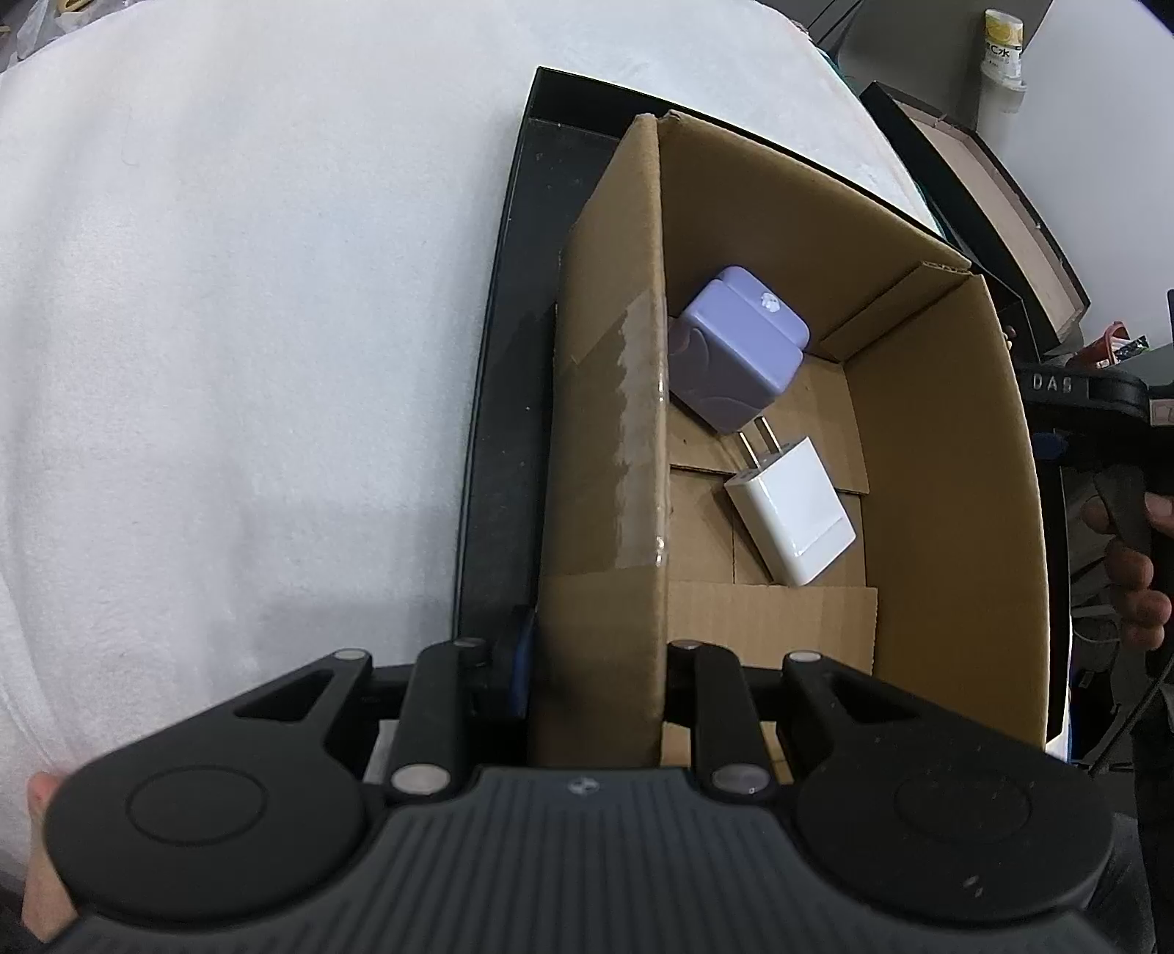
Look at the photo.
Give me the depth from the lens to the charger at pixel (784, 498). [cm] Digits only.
19.0

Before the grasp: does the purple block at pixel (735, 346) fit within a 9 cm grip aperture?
Yep

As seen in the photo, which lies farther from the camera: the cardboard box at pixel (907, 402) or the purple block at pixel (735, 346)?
cardboard box

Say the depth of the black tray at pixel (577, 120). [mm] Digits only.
249

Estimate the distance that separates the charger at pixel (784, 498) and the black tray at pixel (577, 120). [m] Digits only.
0.226

